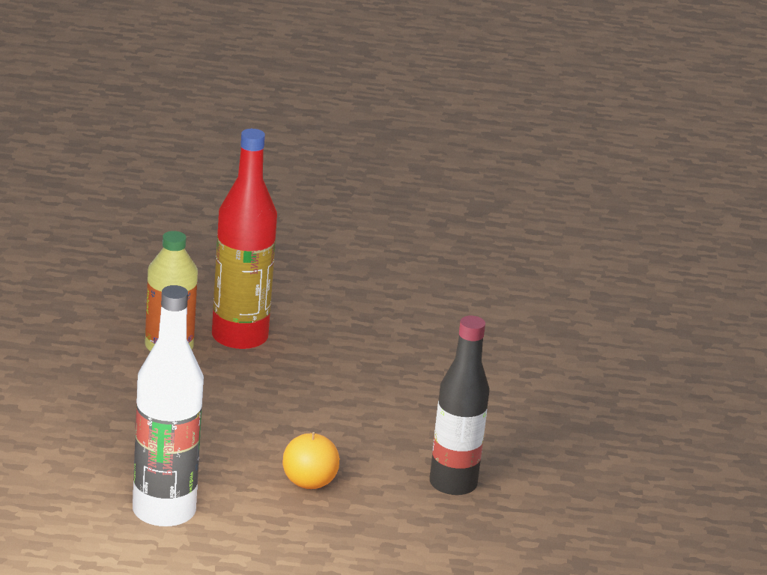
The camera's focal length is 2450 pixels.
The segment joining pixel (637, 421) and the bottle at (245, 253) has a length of 0.55 m.
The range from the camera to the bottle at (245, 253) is 3.18 m.
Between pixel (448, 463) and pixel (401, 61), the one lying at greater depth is pixel (401, 61).
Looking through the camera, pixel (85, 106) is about 3.82 m away.
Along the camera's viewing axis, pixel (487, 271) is 3.49 m out.
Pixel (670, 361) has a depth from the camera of 3.32 m.
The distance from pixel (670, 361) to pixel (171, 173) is 0.83 m.
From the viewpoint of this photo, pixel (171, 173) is 3.66 m away.
